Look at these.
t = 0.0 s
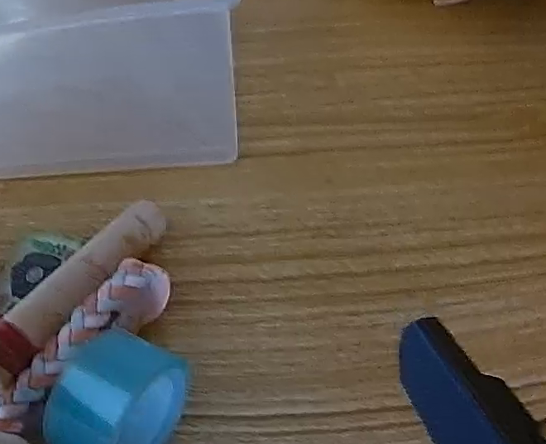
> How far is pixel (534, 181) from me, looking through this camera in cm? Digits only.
19.3
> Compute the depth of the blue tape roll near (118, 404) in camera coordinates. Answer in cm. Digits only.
10.8
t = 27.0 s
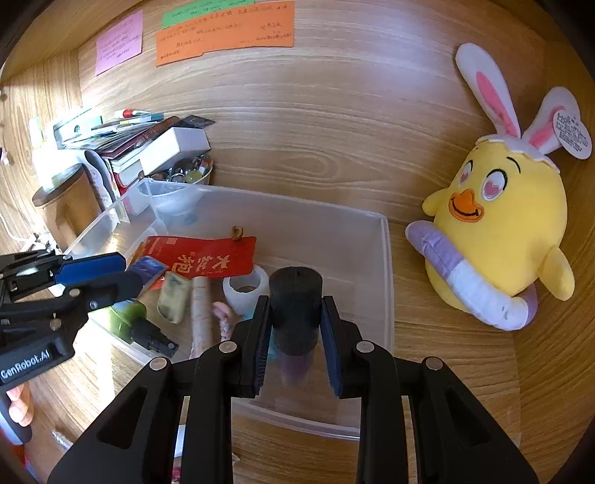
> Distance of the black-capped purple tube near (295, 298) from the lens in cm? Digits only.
10.6
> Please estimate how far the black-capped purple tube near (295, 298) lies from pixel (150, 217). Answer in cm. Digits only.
22.8
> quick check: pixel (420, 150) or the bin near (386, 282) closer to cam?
bin near (386, 282)
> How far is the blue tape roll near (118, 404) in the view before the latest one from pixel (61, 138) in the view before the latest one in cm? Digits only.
11.8
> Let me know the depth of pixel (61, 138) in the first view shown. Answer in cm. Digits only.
18.5
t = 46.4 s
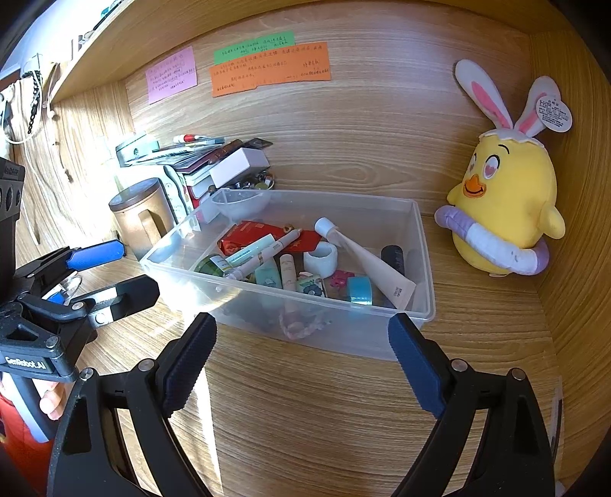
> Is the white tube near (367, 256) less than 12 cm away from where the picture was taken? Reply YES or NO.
NO.
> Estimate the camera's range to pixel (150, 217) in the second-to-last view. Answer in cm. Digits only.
24.0
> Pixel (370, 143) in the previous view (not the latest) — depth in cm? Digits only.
24.2
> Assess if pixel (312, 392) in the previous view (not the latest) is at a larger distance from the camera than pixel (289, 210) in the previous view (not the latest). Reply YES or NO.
NO.
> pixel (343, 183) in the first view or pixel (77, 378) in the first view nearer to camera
pixel (77, 378) in the first view
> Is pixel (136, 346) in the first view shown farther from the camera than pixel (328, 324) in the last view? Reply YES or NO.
NO.
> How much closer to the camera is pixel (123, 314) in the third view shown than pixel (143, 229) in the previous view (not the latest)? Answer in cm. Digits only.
14.0
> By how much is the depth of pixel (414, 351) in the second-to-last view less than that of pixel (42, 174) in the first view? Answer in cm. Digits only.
3.4
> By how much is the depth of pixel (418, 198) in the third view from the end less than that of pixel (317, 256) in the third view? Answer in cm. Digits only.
7.5
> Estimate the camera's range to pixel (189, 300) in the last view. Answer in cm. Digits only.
21.7
